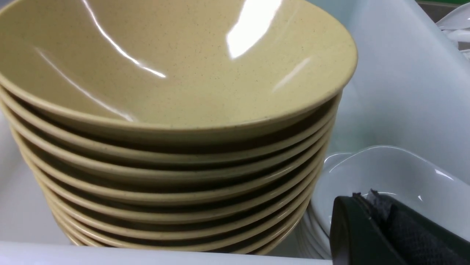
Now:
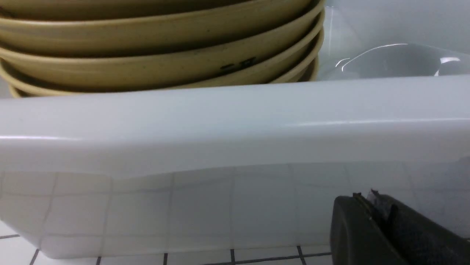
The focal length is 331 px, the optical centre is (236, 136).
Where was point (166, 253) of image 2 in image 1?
out of view
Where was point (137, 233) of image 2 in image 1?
out of view
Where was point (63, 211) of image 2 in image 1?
out of view
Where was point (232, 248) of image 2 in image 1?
out of view
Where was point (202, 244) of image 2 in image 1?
out of view
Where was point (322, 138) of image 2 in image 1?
out of view
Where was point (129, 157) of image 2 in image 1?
out of view
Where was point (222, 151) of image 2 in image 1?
out of view
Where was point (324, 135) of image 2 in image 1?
out of view
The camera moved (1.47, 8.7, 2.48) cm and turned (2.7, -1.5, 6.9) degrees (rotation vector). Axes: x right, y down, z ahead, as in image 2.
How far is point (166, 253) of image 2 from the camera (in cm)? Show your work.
In image 1: out of view, so can't triangulate
Estimated depth ≈ 25.6 cm
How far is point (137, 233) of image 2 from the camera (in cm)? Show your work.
In image 1: out of view, so can't triangulate
Estimated depth ≈ 22.4 cm
